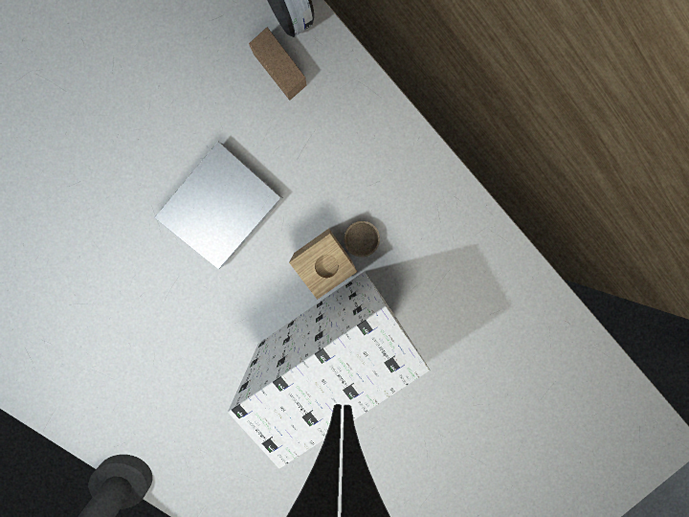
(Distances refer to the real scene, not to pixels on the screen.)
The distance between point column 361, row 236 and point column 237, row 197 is 0.185 metres.
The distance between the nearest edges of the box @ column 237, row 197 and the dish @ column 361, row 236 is 0.103 metres.
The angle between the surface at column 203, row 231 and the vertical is 90°.
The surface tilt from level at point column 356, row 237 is 0°.
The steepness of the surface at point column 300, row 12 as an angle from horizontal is 64°.
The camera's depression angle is 78°.
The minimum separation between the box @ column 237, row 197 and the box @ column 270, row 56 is 0.106 metres.
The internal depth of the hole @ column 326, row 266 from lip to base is 0.013 metres.
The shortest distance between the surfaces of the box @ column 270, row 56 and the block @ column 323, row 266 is 0.184 metres.
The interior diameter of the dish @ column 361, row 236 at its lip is 0.048 metres.
